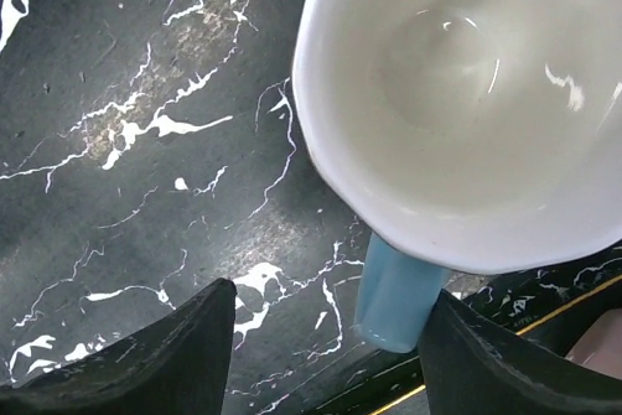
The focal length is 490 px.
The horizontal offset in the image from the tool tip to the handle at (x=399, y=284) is 1.9 cm right.
